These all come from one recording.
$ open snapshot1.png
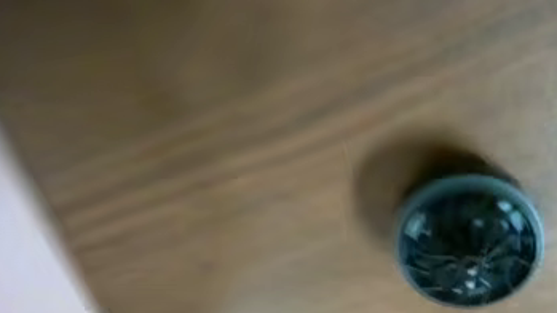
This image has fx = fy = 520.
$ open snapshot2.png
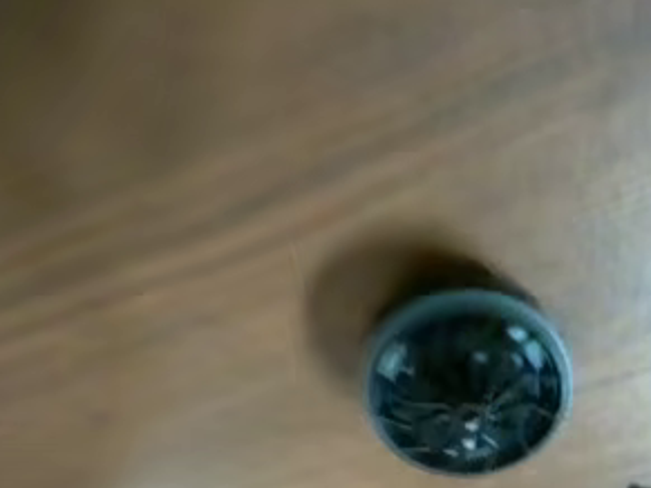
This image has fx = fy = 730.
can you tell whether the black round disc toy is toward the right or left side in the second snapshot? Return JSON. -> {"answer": "right"}
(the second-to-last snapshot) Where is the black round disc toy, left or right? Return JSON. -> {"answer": "right"}
